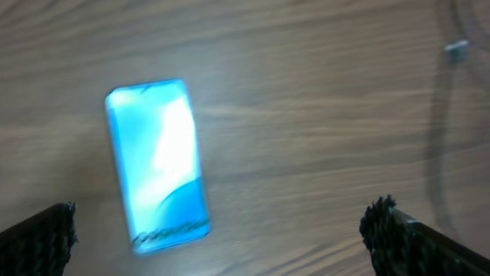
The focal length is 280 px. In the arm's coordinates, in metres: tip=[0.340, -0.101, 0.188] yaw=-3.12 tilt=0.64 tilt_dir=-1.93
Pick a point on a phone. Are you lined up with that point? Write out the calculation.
Phone: pixel (147, 106)
Spot straight below the gripper: (158, 178)
Gap right in the picture ≈ -0.014 m
Gap up in the picture ≈ 0.069 m
Picture right, in the arm's axes = (cos(yaw), sin(yaw)) = (cos(-3.12), sin(-3.12)) = (-1.000, -0.022)
Picture up, in the arm's axes = (-sin(yaw), cos(yaw)) = (0.022, -1.000)
Move = gap right * picture right + gap up * picture up = -0.014 * (-1.000, -0.022) + 0.069 * (0.022, -1.000) = (0.016, -0.069) m
Goal = tip + move = (0.340, -0.101) + (0.016, -0.069) = (0.356, -0.170) m
Length of the move = sqrt(0.016^2 + (-0.069)^2) = 0.071 m
Lined up (within 0.02 m)? 0.071 >= 0.02, so no
